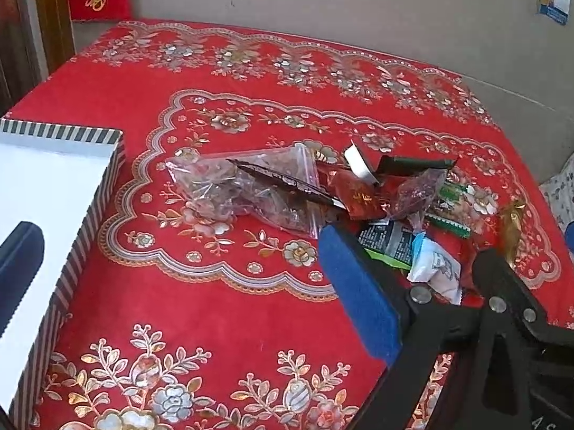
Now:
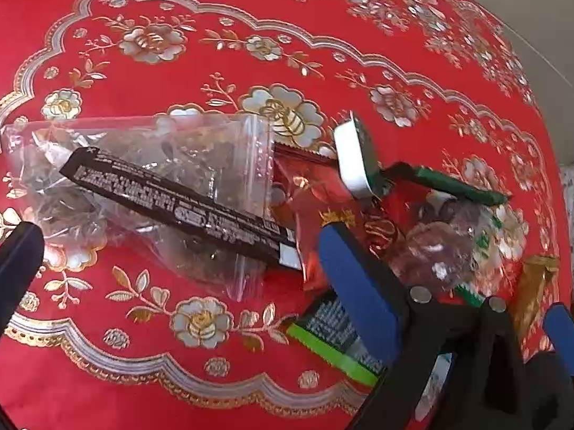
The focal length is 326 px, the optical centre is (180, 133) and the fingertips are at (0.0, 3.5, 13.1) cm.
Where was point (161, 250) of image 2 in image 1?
[273, 211]
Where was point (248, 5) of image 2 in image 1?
[279, 98]
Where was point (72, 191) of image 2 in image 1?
[221, 185]
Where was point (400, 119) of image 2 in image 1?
[383, 148]
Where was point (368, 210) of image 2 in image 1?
[374, 189]
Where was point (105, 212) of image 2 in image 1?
[241, 195]
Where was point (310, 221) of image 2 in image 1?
[344, 189]
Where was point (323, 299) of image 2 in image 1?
[362, 230]
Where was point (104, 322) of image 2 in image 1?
[245, 259]
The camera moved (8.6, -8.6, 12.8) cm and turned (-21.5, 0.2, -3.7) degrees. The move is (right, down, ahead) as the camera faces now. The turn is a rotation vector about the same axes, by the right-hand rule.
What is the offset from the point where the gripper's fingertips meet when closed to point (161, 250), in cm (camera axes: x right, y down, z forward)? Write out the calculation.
Same point in image 1: (273, 211)
Lens distortion: small
Corrected for the turn = (273, 211) rotated by (21.5, -0.2, 3.7) degrees = (269, 93)
Disparity in y = 93 - 250 = -157 px
Pixels from centre = 93 - 133 = -40 px
Depth = (focal length * move down - pixels from centre * move ahead) / disparity = (326 * (-8.6) - (-40) * 12.8) / (-157) = (-2803.6 - (-512)) / (-157) = -2291.6 / (-157) = 14.6 cm
Right of the camera ≈ -0.9 cm
Down from the camera ≈ 5.5 cm
Offset = (right, down, depth) - fingertips = (-0.9, 5.5, 14.6) - (0.0, 3.5, 13.1) = (-0.9, 2.0, 1.5) cm
Between the fingers? no
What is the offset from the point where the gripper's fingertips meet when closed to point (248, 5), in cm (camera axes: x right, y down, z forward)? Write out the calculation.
Same point in image 1: (279, 98)
Lens distortion: small
Corrected for the turn = (279, 98) rotated by (21.5, -0.2, 3.7) degrees = (296, -30)
Disparity in x = 296 - 248 = 48 px
Pixels from centre = 296 - 180 = 116 px
Depth = (focal length * move right - pixels from centre * move ahead) / disparity = (326 * 8.6 - 116 * 12.8) / 48 = (2803.6 - 1484.8) / 48 = 1318.8 / 48 = 27.5 cm
Right of the camera ≈ 6.2 cm
Down from the camera ≈ -11.7 cm
Offset = (right, down, depth) - fingertips = (6.2, -11.7, 27.5) - (0.0, 3.5, 13.1) = (6.2, -15.2, 14.4) cm
Between the fingers? no
